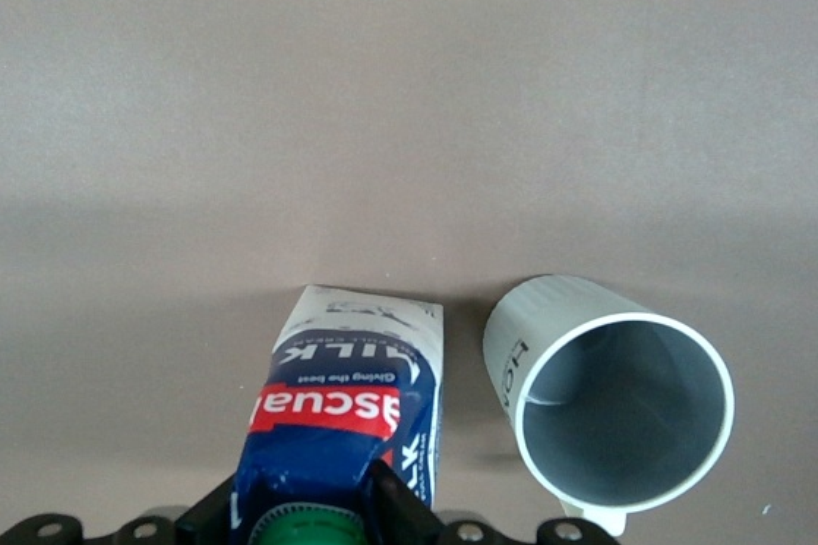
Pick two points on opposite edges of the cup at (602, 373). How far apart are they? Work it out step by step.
True span ≈ 11.4 cm
Opposite edges: (549, 276), (671, 498)
Apparent span = √((671 − 549)² + (498 − 276)²) = 253 px
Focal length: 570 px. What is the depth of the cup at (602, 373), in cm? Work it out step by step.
Distance from the camera = focal length × true span ÷ apparent span = 570 × 11.4 ÷ 253 = 25.7 cm
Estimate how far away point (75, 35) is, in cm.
29.2
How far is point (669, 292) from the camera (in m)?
0.301
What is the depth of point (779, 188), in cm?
28.7
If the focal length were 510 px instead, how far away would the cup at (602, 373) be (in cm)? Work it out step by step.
Distance from the camera = focal length × true span ÷ apparent span = 510 × 11.4 ÷ 253 = 23.0 cm
